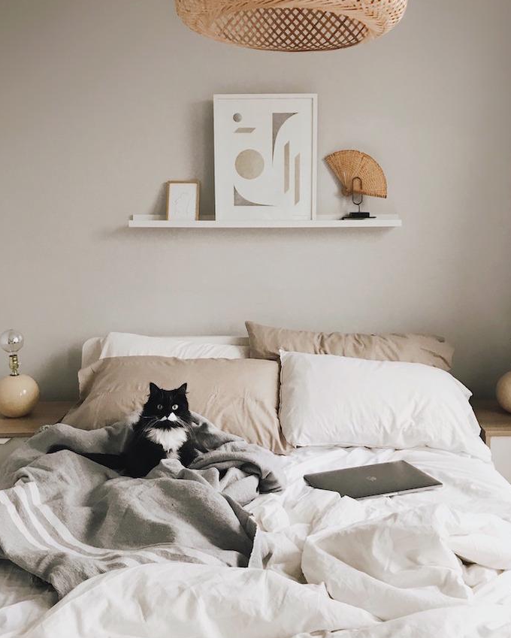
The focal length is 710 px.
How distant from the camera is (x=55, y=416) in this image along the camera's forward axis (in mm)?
3065

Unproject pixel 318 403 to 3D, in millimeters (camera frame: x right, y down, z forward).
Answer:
(229, 304, 2564)

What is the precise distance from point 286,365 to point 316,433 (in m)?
0.35

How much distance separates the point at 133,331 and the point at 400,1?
83.3 inches

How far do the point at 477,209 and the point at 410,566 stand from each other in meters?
2.10

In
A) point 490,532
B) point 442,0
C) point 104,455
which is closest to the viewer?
point 490,532

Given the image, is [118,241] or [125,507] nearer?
[125,507]

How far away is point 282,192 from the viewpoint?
312 cm

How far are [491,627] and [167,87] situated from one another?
8.49ft

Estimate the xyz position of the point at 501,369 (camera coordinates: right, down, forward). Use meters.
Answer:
(1.14, 0.23, 3.27)

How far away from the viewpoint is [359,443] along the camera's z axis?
8.37 ft

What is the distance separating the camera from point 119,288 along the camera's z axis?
3.27 meters

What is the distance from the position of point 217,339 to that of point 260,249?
1.50ft

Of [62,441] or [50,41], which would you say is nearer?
[62,441]

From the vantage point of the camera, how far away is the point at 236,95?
3070 mm

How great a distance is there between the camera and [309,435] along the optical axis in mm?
2536

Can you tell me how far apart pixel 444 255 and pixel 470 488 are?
1.37 m

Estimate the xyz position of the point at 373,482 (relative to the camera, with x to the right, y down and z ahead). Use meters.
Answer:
(0.36, 0.50, 2.16)

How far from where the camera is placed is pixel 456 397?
105 inches

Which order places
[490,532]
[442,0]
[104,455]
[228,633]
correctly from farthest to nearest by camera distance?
[442,0] → [104,455] → [490,532] → [228,633]

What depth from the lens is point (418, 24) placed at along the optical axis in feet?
10.1

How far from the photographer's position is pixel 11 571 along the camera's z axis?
1.66 meters

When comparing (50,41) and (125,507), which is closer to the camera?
(125,507)
